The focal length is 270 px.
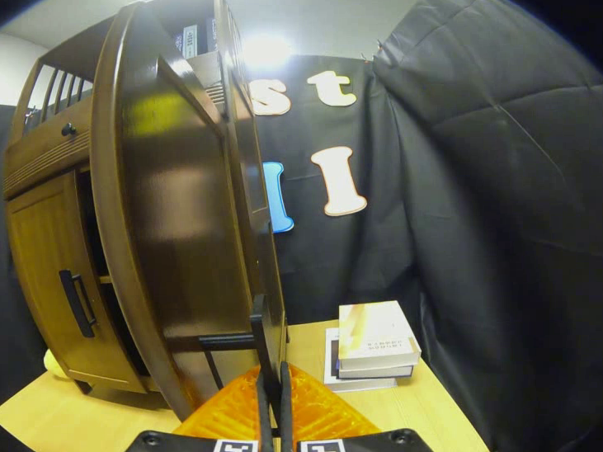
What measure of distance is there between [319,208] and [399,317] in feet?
2.049

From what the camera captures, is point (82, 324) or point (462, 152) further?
point (462, 152)

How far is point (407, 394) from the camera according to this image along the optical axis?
17.10 inches

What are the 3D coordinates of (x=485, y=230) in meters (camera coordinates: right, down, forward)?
(0.618, -0.004, 0.733)

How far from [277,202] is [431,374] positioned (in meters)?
0.868

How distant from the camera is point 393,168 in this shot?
106.5 cm

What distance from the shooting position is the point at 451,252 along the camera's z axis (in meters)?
0.855

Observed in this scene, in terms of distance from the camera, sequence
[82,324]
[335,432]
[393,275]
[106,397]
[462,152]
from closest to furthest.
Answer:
[335,432], [82,324], [106,397], [462,152], [393,275]

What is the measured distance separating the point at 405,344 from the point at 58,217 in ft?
2.456

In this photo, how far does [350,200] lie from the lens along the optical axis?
43.15 inches

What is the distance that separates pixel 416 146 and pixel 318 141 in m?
0.418

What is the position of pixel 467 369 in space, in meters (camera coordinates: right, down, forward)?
(0.628, 0.556, 0.687)

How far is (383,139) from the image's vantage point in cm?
107.4

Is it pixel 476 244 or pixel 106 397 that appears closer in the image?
pixel 106 397

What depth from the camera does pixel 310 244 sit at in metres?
1.103

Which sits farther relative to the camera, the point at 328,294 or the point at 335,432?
the point at 328,294

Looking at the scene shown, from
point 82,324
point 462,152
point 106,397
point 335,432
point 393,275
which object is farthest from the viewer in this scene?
point 393,275

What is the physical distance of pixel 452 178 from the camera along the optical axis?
0.846m

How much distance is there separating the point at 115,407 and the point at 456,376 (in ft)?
3.626

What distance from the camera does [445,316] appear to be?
0.850 meters

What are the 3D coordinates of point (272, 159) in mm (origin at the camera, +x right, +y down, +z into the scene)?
(-118, -326, 1102)

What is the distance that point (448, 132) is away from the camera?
79.2 cm

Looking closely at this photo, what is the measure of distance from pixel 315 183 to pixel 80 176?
89.1 centimetres
